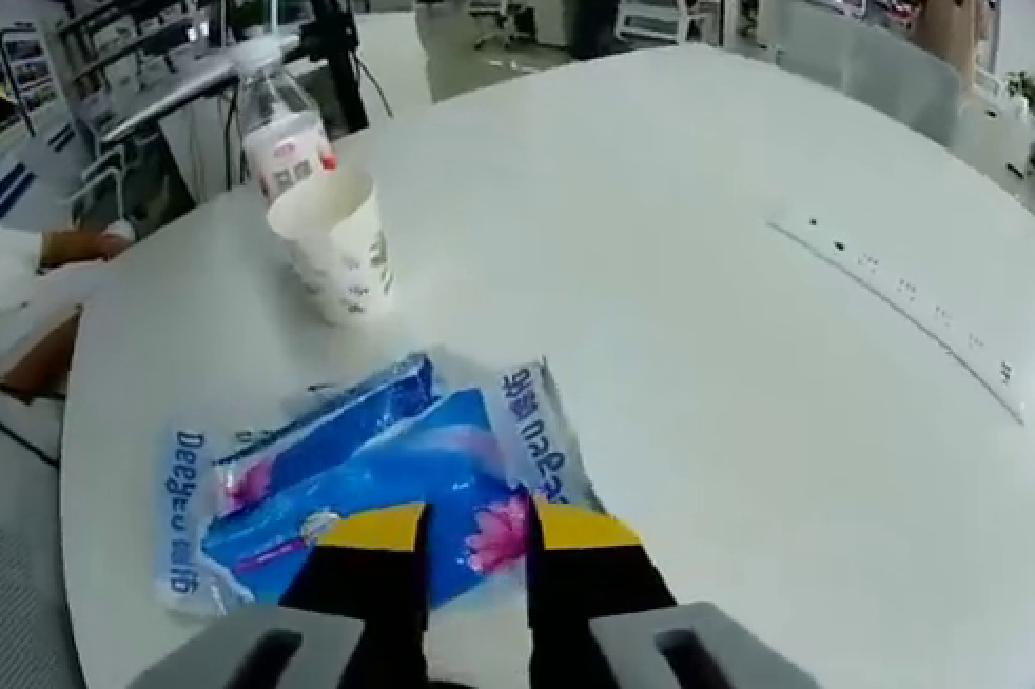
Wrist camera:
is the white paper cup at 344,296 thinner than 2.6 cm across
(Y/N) N
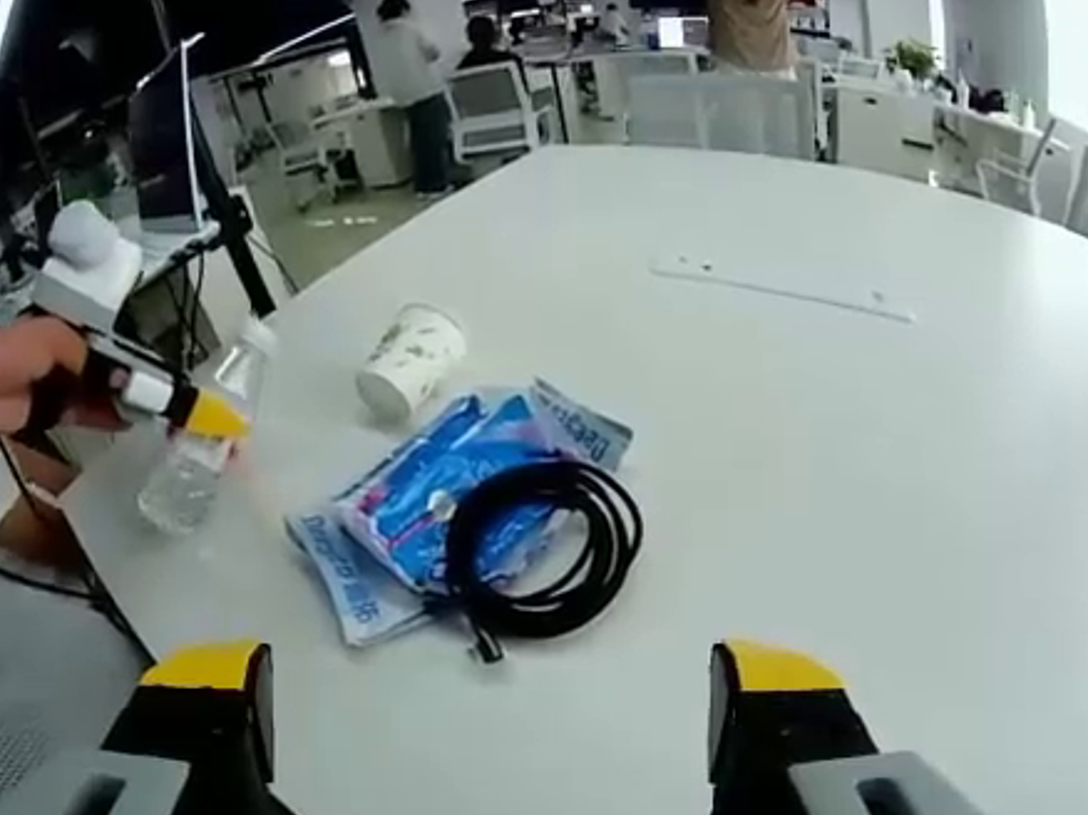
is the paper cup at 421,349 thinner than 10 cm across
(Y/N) Y
